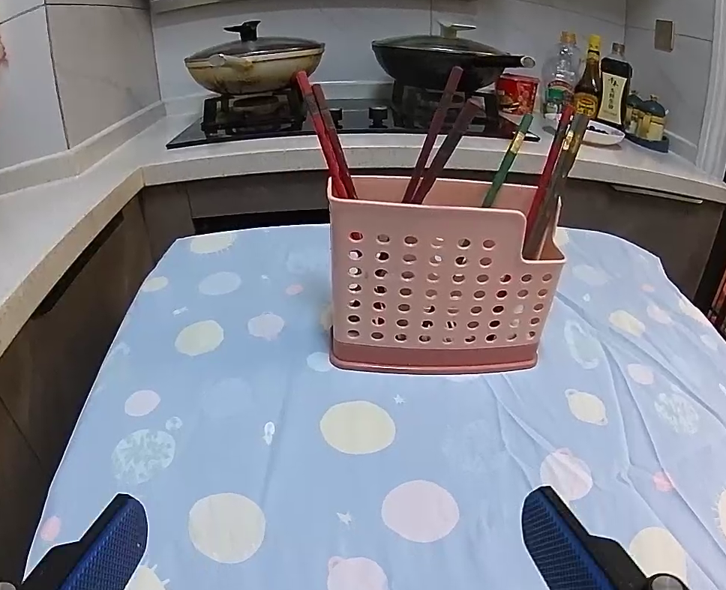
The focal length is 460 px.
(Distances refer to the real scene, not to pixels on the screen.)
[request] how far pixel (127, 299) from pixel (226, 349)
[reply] about 16.8 inches
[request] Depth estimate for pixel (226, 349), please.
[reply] about 15.6 inches
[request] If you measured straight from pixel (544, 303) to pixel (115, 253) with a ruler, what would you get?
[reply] about 25.0 inches
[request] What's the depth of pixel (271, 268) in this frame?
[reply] about 20.3 inches
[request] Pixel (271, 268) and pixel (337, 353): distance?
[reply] about 7.0 inches
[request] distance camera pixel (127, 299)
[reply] about 28.2 inches
